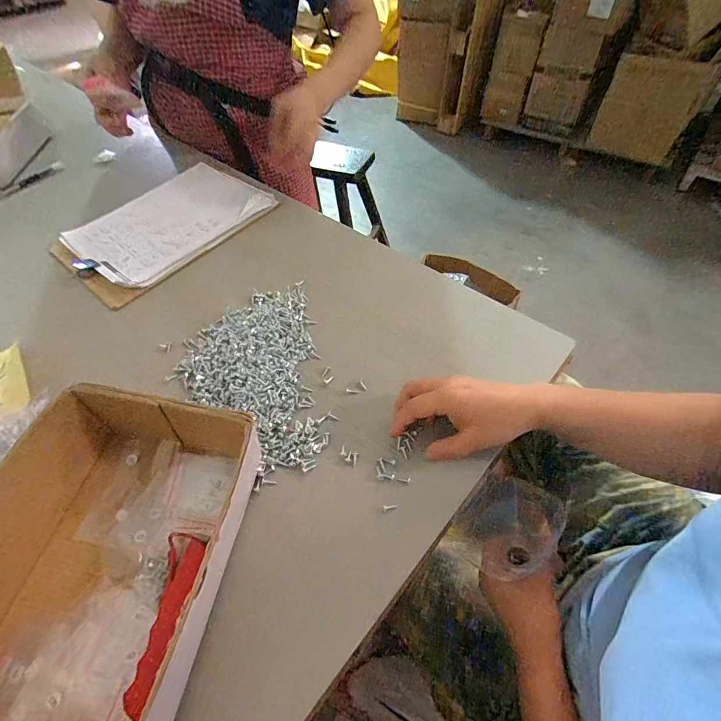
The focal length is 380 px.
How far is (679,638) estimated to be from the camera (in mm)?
238

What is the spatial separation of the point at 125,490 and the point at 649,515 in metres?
0.598

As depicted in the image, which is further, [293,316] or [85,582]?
[293,316]

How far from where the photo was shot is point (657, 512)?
1.565ft

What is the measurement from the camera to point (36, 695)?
277 mm

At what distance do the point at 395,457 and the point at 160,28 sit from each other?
842 mm

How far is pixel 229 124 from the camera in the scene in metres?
0.810

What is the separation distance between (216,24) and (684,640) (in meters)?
0.984

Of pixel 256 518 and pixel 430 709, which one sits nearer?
pixel 256 518

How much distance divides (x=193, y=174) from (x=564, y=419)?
747mm

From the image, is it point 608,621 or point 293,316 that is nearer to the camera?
point 608,621

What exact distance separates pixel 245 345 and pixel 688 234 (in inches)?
68.12

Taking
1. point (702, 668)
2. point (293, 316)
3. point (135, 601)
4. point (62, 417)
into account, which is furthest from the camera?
point (293, 316)

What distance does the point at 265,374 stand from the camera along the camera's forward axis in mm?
445

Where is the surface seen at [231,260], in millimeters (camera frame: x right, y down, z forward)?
(-198, -154, 589)

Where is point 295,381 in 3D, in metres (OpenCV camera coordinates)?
(-0.077, 0.024, 0.454)

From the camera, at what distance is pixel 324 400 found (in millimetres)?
437

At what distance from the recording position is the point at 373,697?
56.3 cm

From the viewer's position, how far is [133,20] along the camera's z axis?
69.8 centimetres

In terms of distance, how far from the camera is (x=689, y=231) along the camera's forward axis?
142.2 cm

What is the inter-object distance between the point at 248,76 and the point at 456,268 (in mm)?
686

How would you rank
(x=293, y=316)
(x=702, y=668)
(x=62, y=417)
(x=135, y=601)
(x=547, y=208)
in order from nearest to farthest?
(x=702, y=668) → (x=135, y=601) → (x=62, y=417) → (x=293, y=316) → (x=547, y=208)

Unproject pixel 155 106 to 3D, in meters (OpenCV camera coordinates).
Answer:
(-0.434, -0.538, 0.815)
